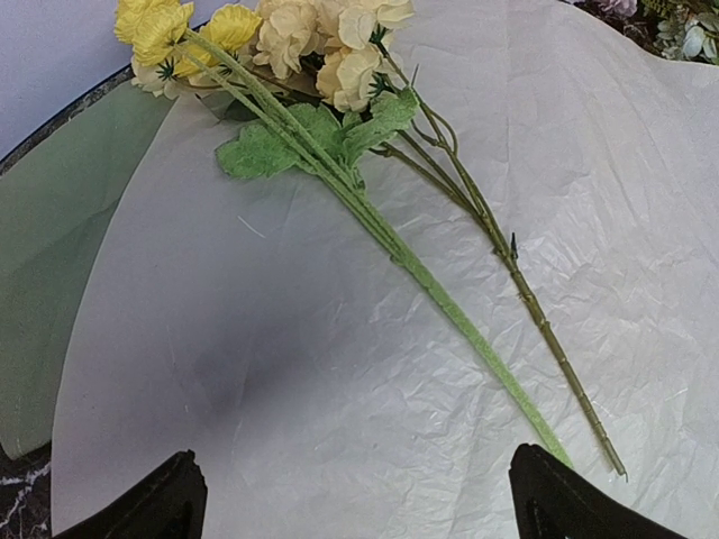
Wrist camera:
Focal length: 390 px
Prompt: Does the paper at (251,336) appear on the right-hand side relative to the gripper?
1: No
2: Yes
Response: 1: No

Prompt: What's the forward offset of the paper at (251,336) from the fingertips along the tool axis?
1: 0.060 m
2: 0.123 m
3: 0.030 m
4: 0.015 m
Response: 2: 0.123 m

